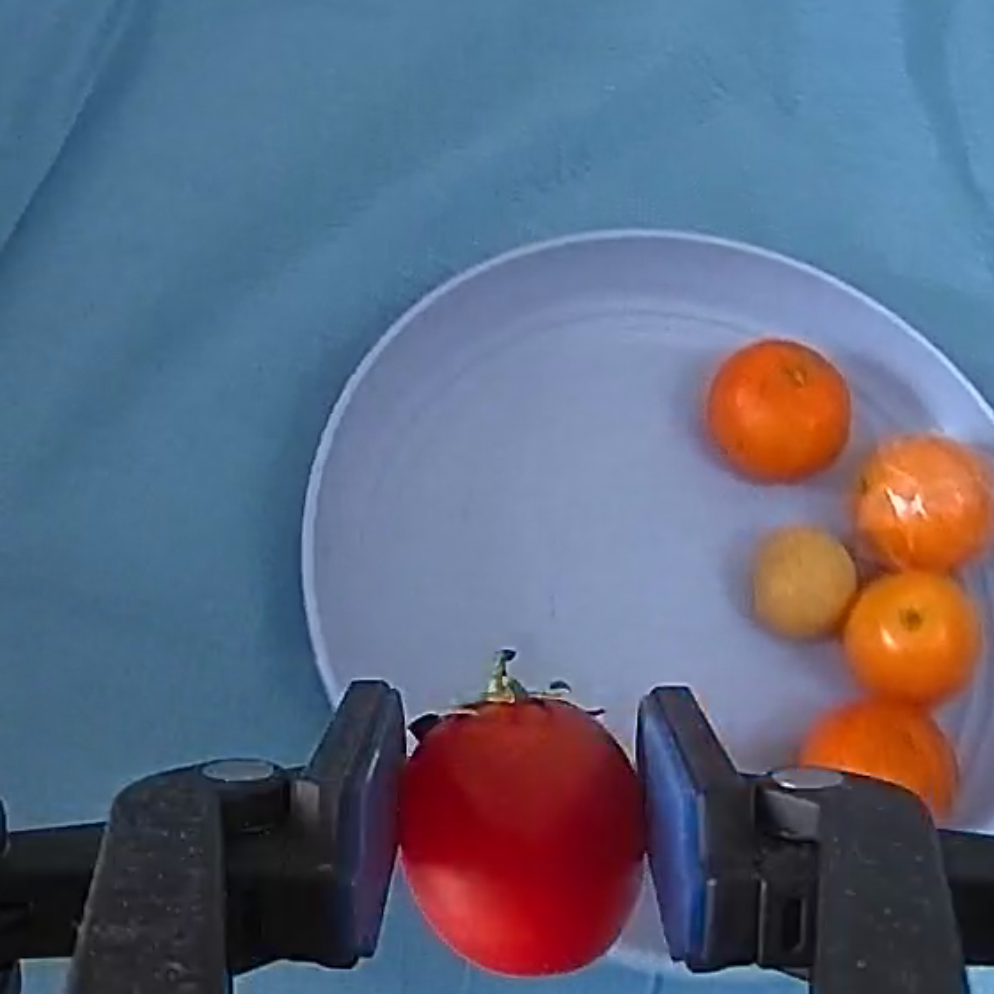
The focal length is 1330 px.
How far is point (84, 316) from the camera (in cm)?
34.3
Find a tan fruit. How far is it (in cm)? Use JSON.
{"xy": [806, 575], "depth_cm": 32.0}
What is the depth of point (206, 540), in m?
0.317
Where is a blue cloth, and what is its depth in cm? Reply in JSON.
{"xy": [460, 55], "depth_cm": 41.5}
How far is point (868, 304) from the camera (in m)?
0.364
